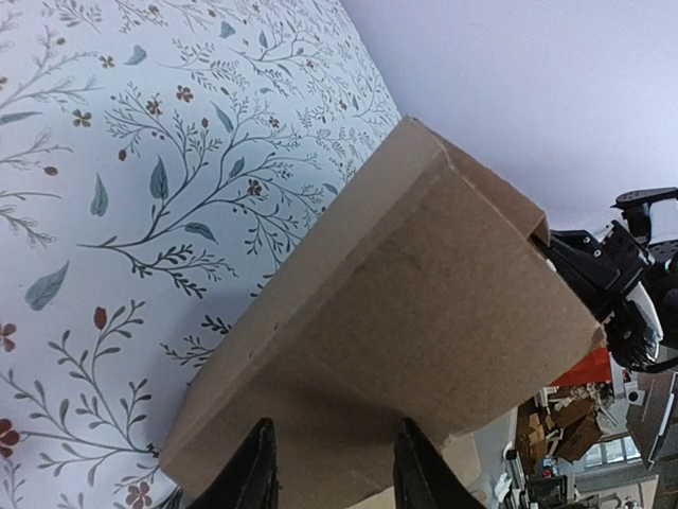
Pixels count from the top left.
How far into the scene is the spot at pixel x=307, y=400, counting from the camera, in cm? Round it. It's roughly 9 cm from the lens.
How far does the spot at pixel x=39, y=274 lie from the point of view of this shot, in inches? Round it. 5 in.
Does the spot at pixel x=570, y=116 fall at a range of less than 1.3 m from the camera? yes
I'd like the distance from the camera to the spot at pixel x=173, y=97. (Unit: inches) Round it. 9 in or so.
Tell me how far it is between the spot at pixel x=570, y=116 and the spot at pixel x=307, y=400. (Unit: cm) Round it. Around 77 cm.
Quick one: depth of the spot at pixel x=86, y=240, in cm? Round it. The camera is 16 cm from the spot at pixel x=86, y=240.
